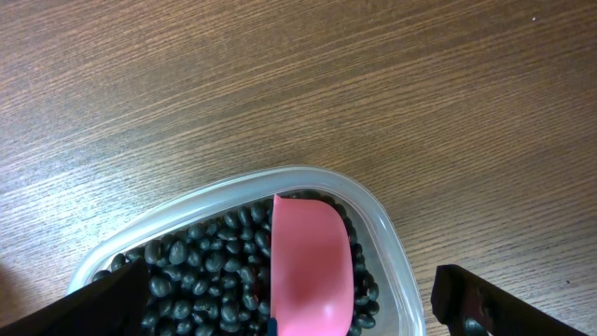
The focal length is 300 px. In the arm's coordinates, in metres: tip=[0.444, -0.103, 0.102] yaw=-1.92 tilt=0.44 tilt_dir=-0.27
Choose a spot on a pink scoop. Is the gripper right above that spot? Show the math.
Pink scoop: at (312, 261)
Going straight down, the gripper lands at: (298, 248)
Offset right in the picture ~ 0.006 m
Offset up in the picture ~ -0.006 m
Picture right, in the arm's axes = (cos(yaw), sin(yaw)) = (cos(-1.92), sin(-1.92)) = (-0.342, -0.940)
Picture up, in the arm's axes = (-sin(yaw), cos(yaw)) = (0.940, -0.342)
Move = offset right * picture right + offset up * picture up = 0.006 * (-0.342, -0.940) + (-0.006) * (0.940, -0.342) = (-0.008, -0.004) m
Target = tip + move = (0.444, -0.103) + (-0.008, -0.004) = (0.436, -0.107) m
Distance to move = sqrt((-0.008)**2 + (-0.004)**2) = 0.009 m
Lined up (within 0.02 m)? 0.009 < 0.02, so yes
